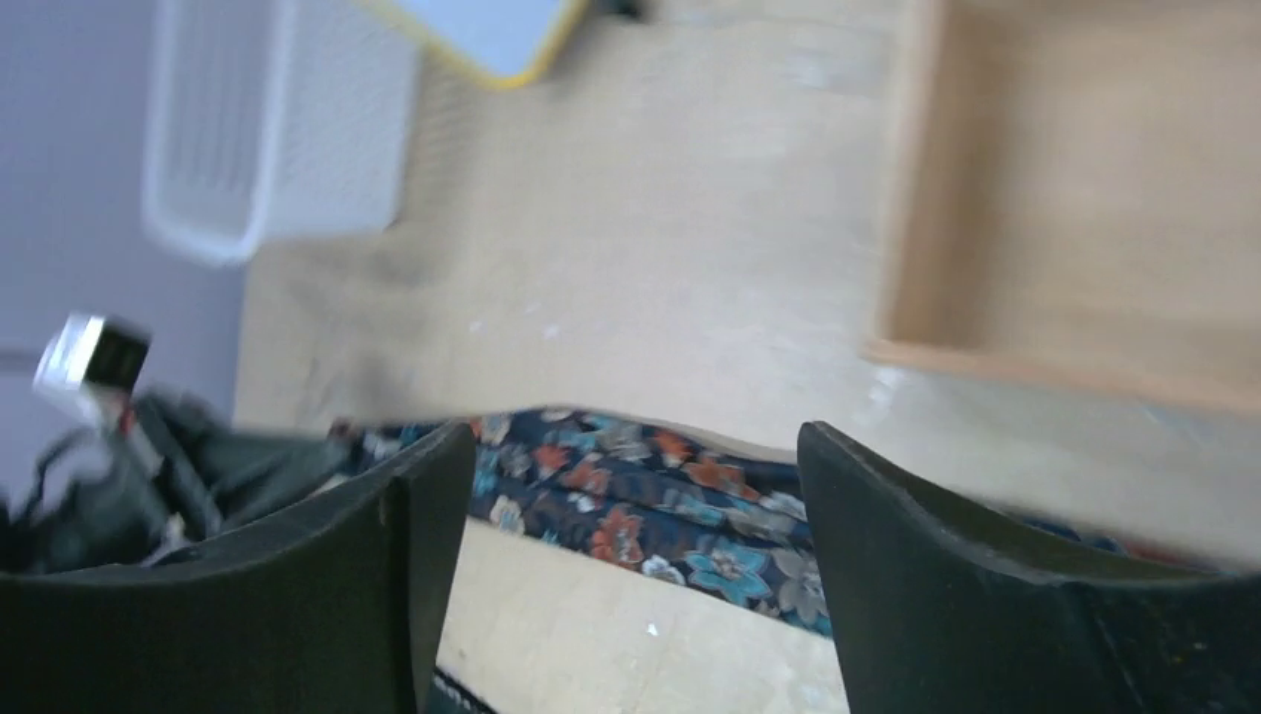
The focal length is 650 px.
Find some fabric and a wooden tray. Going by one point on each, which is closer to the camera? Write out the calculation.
Fabric: pixel (601, 484), depth: about 33.0 cm
Wooden tray: pixel (1074, 216), depth: about 20.3 cm
Comparison: 20.3 < 33.0
Answer: wooden tray
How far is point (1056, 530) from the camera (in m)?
0.20
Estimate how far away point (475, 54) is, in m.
0.34
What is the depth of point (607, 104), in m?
0.34
